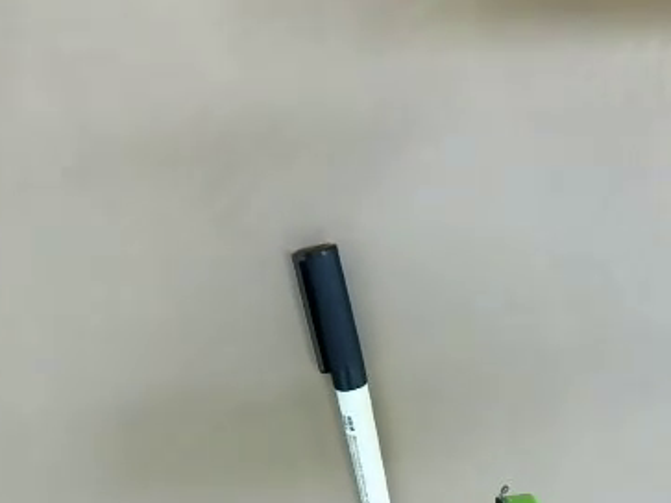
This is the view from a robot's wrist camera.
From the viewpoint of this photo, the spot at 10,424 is 22.9 cm away.
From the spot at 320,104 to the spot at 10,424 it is 16.7 cm.
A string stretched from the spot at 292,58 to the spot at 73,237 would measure 9.9 cm.
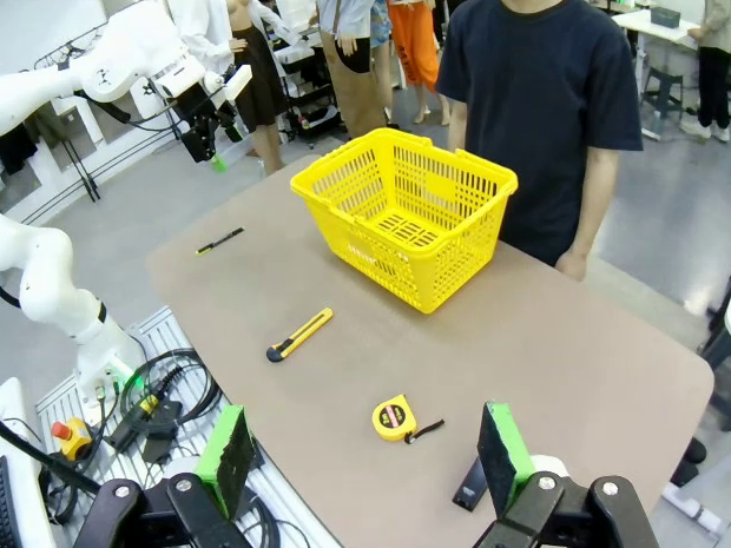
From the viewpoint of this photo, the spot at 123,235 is 291.0 cm away.
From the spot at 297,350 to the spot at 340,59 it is 183.1 cm.
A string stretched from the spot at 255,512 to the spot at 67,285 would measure 58.3 cm.
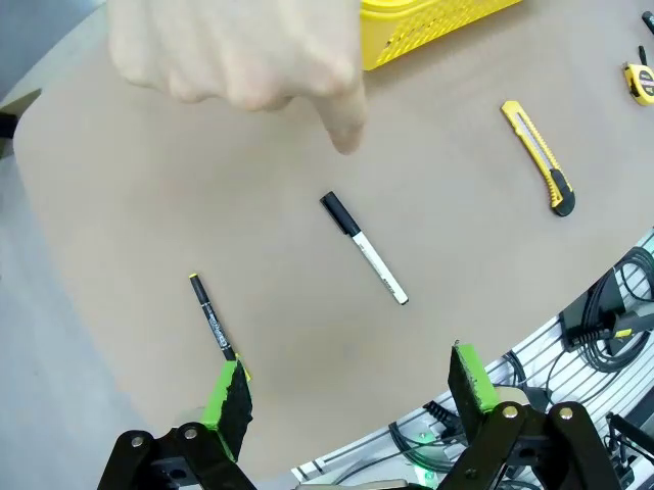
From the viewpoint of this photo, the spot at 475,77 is 35.9 cm away.
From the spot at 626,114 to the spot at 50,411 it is 225.8 cm.
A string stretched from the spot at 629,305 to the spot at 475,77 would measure 51.6 cm.
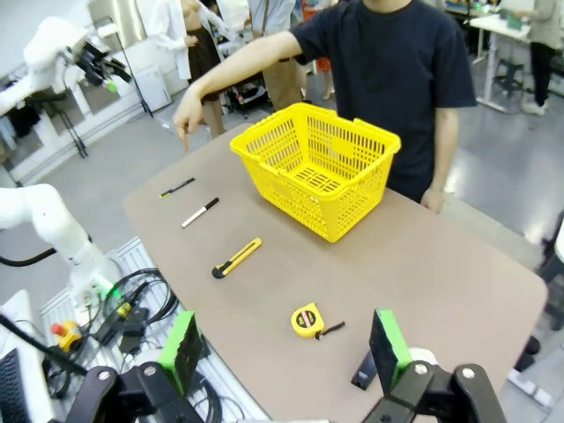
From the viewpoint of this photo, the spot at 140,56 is 367.2 cm away.
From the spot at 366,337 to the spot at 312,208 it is 28.6 cm.
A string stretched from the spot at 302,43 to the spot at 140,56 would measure 388.2 cm.
